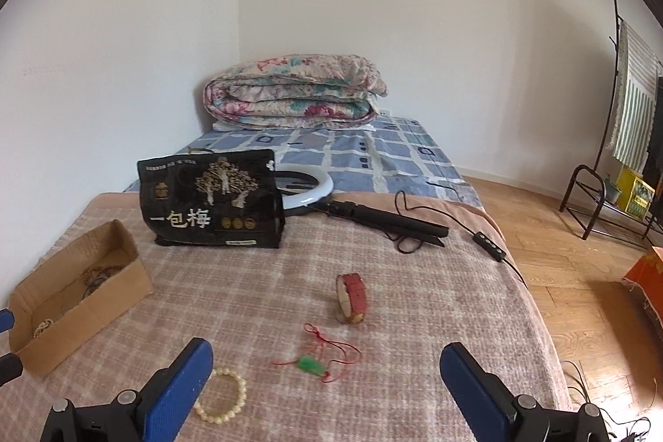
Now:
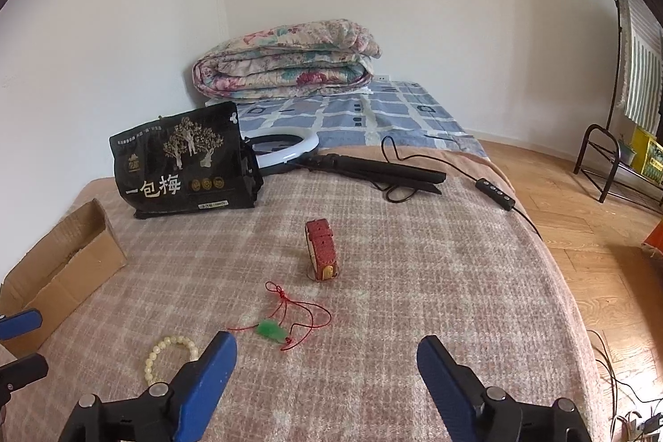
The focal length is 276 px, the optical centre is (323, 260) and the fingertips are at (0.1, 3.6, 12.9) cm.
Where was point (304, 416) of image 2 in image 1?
[345, 434]
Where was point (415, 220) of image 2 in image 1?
[423, 271]
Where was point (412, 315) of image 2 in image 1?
[424, 354]
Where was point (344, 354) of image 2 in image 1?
[373, 384]
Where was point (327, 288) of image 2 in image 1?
[355, 330]
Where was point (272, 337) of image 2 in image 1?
[313, 371]
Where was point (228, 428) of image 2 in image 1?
out of view
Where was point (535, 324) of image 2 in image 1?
[518, 360]
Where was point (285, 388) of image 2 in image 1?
[328, 412]
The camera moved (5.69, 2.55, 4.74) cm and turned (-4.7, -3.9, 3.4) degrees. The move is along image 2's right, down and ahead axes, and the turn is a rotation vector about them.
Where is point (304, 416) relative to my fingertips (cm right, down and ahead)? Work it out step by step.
Match in image 1: (345, 434)
Lens distortion: too large to triangulate
Estimated depth ≈ 17.6 cm
Right of the camera ≈ -1.4 cm
Down from the camera ≈ 11.3 cm
Offset = (right, down, depth) - fingertips = (-1.4, 11.3, 17.6) - (0.1, 3.6, 12.9) = (-1.5, 7.7, 4.7) cm
Between the fingers? no
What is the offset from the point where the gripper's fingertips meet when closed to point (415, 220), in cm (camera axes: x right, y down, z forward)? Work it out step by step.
Match in image 1: (423, 271)
Lens distortion: small
With the camera's turn undone = (423, 271) rotated by (4.7, 3.9, -3.4) degrees = (445, 242)
Shift in x = 445 - 415 = 30 px
Pixels from centre = 445 - 323 = 122 px
Depth = (focal length · move right - pixels from centre · move ahead) / shift = (276 · 5.69 - 122 · 4.74) / 30 = (1570.44 - 578.28) / 30 = 992.16 / 30 = 33.1 cm
Right of the camera ≈ 11.5 cm
Down from the camera ≈ -5.0 cm
Offset = (right, down, depth) - fingertips = (11.5, -5.0, 33.1) - (0.1, 3.6, 12.9) = (11.4, -8.6, 20.2) cm
Between the fingers? no
